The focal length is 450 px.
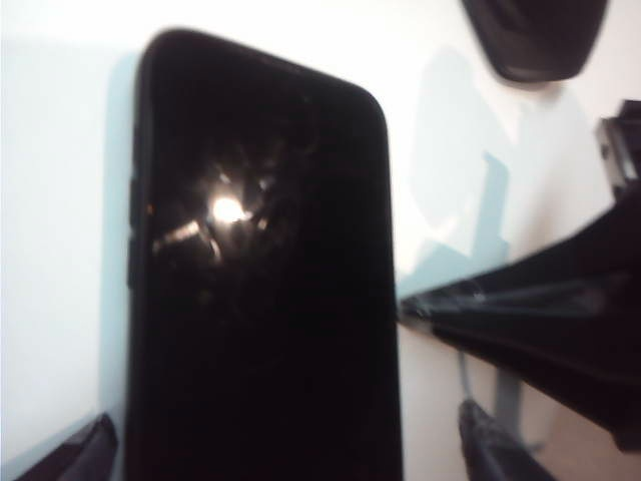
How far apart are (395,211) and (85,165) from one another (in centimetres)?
10.2

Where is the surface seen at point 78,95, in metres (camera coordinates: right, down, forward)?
(-0.060, -0.035, 0.109)

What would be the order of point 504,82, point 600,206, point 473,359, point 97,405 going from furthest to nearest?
point 600,206
point 504,82
point 473,359
point 97,405

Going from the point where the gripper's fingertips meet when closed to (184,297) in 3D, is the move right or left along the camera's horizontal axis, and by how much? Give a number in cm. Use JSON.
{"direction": "left", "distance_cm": 2.5}

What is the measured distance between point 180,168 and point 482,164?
0.142 metres

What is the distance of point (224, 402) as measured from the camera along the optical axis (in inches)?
4.38

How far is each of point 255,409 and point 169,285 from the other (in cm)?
3.8

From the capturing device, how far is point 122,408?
107 mm

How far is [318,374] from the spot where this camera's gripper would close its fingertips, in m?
0.034

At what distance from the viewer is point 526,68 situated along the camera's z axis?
0.223 metres

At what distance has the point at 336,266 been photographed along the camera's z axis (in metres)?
0.136

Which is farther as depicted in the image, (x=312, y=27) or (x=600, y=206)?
(x=600, y=206)

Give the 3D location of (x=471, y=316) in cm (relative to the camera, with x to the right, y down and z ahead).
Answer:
(4.6, 2.4, 14.7)

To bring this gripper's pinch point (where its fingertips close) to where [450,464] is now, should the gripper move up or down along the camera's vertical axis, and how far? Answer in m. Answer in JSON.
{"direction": "down", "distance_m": 0.045}

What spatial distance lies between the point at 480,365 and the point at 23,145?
172mm

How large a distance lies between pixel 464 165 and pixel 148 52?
0.135m

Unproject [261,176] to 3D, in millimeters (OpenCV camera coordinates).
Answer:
(-18, -18, 124)

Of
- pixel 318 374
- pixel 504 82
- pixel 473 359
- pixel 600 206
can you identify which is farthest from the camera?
pixel 600 206

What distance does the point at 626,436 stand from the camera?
0.491ft

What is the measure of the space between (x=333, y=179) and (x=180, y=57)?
2.09 inches

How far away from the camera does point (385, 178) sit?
15.3cm

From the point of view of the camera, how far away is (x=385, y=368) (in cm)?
14.3

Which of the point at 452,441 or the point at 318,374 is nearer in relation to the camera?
the point at 318,374

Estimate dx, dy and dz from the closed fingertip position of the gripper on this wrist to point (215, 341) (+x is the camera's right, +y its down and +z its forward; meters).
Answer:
(-0.019, -0.013, 0.017)

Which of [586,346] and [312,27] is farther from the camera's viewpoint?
[312,27]

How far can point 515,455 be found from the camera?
0.282 ft

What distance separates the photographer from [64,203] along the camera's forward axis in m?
0.105
